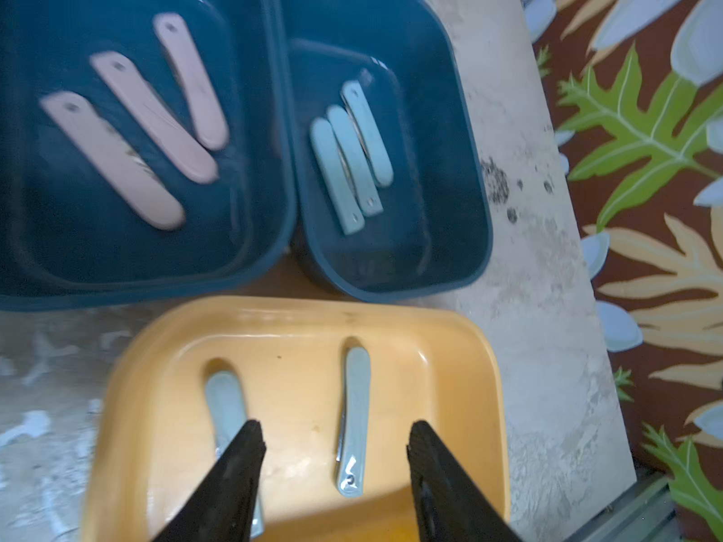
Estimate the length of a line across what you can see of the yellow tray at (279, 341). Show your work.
Physical span ≈ 24.2 cm
Edge pixels: (102, 419), (504, 419)
Span in the image = 504 − 102 = 402 px
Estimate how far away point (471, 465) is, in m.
0.23
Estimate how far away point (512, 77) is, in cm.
42.7
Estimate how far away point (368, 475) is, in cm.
23.5
